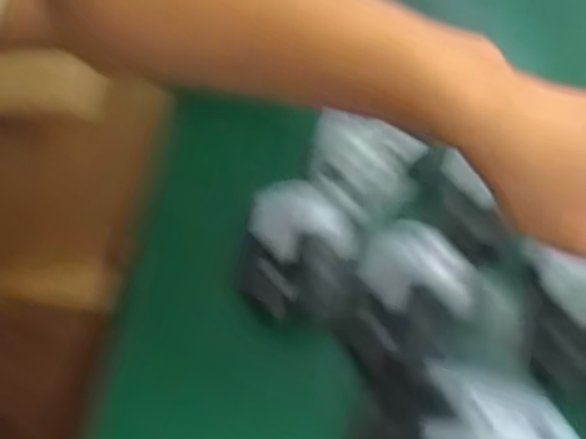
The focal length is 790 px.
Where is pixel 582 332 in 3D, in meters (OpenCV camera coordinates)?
(0.165, 0.064, 0.450)

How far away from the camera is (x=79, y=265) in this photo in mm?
680

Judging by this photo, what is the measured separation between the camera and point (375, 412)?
44.2 cm

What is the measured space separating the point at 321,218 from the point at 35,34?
21.4 centimetres

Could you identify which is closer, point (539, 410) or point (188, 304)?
point (539, 410)

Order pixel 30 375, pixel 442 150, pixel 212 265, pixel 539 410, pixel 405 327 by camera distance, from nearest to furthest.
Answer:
pixel 539 410
pixel 405 327
pixel 442 150
pixel 212 265
pixel 30 375

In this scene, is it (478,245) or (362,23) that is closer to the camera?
(362,23)

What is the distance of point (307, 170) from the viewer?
0.569 m

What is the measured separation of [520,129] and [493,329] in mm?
152

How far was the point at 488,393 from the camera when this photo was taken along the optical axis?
419 millimetres

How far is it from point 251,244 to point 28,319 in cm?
40.0

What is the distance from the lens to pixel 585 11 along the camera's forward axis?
1.016m

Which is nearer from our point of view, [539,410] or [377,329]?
[539,410]

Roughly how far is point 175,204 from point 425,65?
27.8cm

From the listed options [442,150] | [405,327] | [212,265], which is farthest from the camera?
[212,265]

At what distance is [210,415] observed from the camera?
17.92 inches

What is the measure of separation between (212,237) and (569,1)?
2.125 feet

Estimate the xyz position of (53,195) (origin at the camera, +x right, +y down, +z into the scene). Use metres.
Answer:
(-0.194, -0.019, 0.645)

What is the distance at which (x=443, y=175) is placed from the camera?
540 mm

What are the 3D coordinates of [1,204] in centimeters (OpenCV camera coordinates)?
(-24.9, -1.3, 67.9)

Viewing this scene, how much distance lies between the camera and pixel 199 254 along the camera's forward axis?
23.98 inches

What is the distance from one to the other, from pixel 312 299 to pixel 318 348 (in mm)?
32

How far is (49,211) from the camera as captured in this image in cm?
65.8
